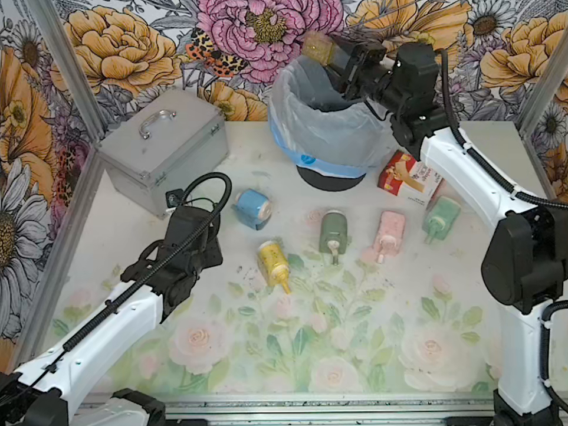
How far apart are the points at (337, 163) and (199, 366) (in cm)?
49.3
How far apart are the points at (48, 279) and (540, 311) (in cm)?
96.3
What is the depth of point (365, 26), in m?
1.044
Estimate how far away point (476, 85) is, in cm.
118.3
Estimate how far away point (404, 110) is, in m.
0.714
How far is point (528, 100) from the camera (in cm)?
122.0
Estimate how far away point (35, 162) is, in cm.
97.8
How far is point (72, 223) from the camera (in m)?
1.085
